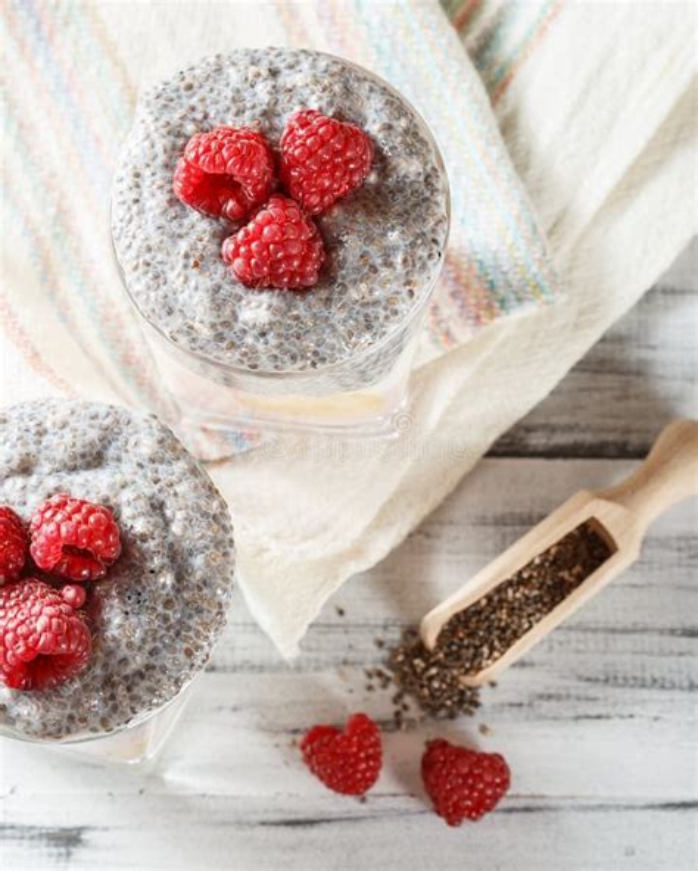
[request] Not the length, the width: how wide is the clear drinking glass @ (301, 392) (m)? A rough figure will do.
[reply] 0.07 metres
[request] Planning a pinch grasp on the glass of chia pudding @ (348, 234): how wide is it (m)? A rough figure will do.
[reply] 0.08 metres
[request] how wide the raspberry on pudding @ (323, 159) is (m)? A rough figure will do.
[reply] 0.02 metres
